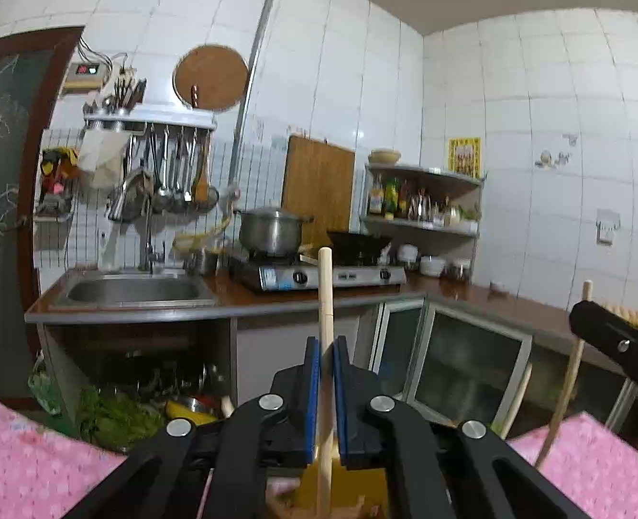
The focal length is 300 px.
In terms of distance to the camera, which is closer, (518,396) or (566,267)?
(518,396)

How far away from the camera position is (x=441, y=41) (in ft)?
5.80

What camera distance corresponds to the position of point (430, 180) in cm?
172.0

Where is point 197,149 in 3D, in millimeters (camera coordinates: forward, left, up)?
(1160, 531, 485)

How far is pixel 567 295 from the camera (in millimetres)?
1177

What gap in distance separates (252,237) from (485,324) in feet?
3.28

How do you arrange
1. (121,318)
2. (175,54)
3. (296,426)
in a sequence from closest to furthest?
1. (296,426)
2. (121,318)
3. (175,54)

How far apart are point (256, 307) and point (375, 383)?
2.581 feet

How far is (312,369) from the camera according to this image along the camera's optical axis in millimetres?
92

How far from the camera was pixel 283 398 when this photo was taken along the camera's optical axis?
0.269ft

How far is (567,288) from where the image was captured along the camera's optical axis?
1182 mm

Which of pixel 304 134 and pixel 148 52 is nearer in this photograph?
pixel 148 52

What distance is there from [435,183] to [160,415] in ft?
6.21

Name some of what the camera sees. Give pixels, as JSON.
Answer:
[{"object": "pink cloth", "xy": [15, 452]}]

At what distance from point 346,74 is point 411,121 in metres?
0.65

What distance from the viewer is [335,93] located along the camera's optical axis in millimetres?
1547

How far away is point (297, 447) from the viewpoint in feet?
0.21

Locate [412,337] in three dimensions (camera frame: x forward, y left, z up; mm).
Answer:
(1343, -448, -372)
